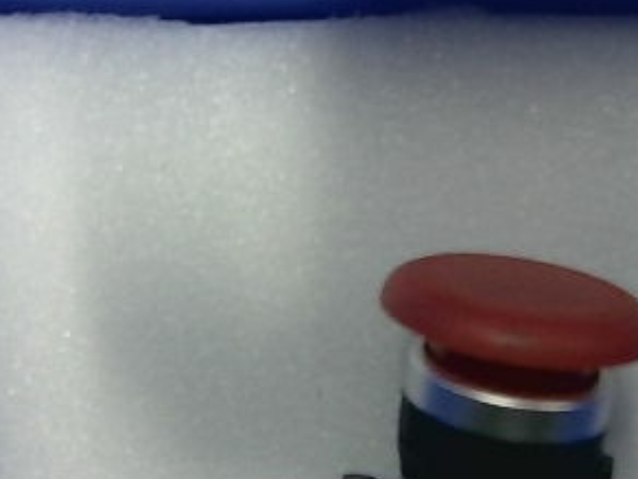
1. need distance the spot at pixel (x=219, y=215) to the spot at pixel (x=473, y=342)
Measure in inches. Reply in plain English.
~2.1 inches
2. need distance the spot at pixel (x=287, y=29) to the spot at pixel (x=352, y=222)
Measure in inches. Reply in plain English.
~1.3 inches
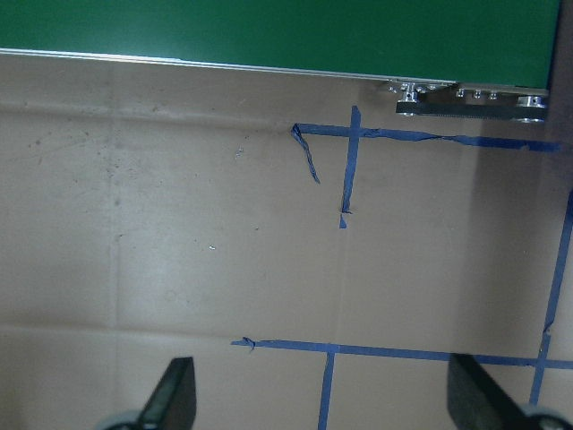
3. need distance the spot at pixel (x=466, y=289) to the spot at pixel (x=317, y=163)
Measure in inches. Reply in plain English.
~8.5 inches
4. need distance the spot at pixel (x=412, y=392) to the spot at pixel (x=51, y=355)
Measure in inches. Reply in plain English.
~16.4 inches
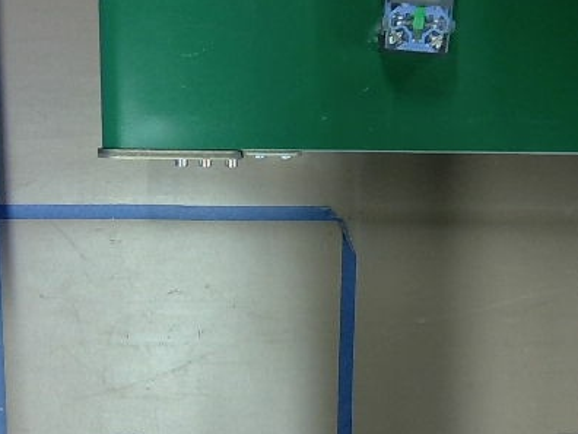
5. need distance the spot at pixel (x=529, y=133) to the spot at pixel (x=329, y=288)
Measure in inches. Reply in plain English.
~6.6 inches
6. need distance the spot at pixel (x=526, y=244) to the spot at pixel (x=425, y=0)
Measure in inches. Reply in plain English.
~7.6 inches
